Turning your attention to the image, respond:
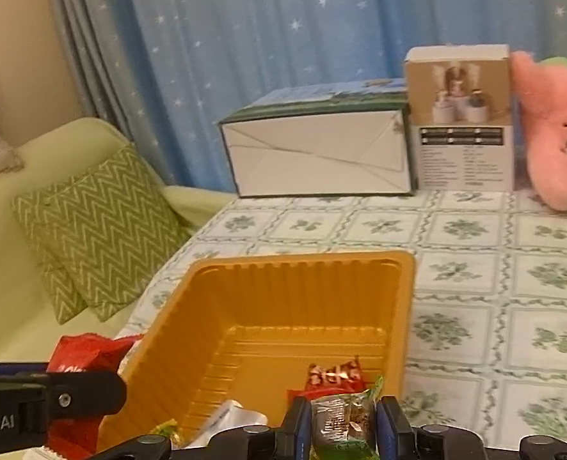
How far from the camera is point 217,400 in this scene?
15.48 inches

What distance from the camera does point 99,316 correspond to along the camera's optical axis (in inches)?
47.25

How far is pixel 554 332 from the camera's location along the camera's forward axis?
35.8cm

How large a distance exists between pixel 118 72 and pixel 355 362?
1.348 m

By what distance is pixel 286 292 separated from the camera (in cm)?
44.5

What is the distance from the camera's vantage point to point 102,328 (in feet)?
3.785

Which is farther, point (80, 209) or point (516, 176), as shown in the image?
point (80, 209)

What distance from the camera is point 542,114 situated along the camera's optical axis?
1.778 feet

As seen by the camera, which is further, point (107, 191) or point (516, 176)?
point (107, 191)

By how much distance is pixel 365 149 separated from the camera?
632 mm

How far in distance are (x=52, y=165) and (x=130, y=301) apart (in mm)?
478

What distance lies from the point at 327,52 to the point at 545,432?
2.893 feet

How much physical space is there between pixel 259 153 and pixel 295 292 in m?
0.315

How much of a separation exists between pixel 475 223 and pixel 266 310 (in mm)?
271

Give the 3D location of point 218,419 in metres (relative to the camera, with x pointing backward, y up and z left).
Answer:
(-0.343, -0.142, 0.052)

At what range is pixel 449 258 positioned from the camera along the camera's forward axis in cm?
48.8

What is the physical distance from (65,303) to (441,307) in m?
1.108

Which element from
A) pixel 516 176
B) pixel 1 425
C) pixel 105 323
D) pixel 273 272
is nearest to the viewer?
pixel 1 425

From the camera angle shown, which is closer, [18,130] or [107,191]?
[107,191]

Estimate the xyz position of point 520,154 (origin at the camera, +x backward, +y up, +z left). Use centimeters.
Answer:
(-58.7, 11.0, -31.5)

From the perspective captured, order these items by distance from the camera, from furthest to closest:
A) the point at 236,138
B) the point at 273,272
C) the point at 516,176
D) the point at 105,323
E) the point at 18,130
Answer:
the point at 18,130 > the point at 105,323 > the point at 236,138 > the point at 516,176 > the point at 273,272

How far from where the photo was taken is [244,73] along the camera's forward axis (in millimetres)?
1181

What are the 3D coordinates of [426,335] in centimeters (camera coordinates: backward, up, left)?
(-39.9, -9.2, -12.5)
